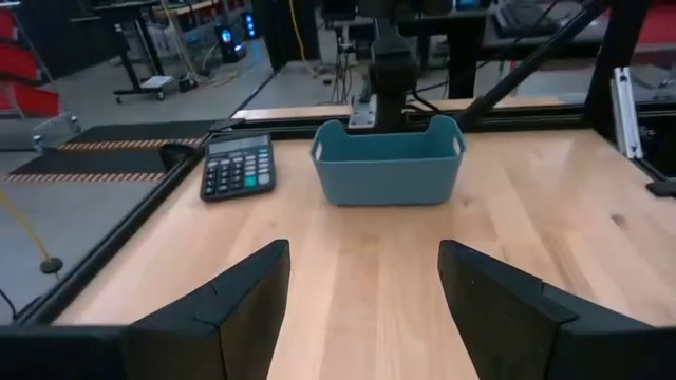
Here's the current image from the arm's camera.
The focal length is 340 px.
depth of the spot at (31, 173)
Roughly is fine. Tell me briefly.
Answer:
About 2802 mm.
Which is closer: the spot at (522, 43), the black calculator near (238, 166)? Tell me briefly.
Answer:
The black calculator near (238, 166) is closest.
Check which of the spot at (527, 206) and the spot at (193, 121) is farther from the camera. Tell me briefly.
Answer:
It's the spot at (193, 121).
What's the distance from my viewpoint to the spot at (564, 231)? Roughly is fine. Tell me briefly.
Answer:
Its depth is about 403 mm.
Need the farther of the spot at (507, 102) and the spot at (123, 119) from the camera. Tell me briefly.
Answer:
The spot at (123, 119) is further.
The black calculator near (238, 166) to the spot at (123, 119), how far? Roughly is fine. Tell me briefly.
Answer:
Straight line: 3870 mm.
